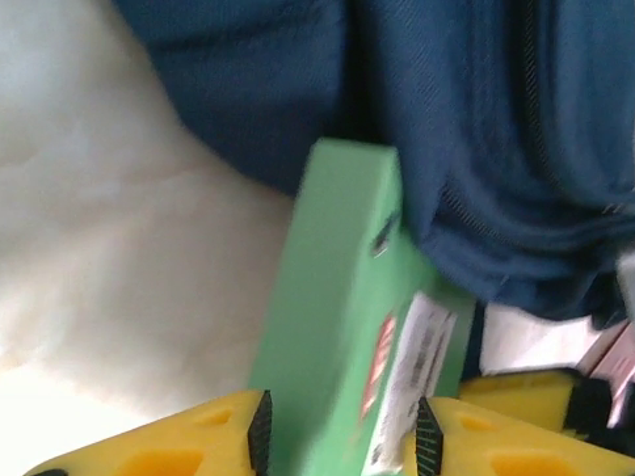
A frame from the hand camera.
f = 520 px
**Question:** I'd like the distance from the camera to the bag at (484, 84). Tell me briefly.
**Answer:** Depth: 13.2 centimeters.

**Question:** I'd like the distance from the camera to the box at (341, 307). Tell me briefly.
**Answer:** Depth: 9.9 centimeters.

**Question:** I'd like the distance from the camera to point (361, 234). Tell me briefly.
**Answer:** Depth: 10.1 centimeters.

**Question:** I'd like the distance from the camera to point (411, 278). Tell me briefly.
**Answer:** Depth: 14.8 centimeters.

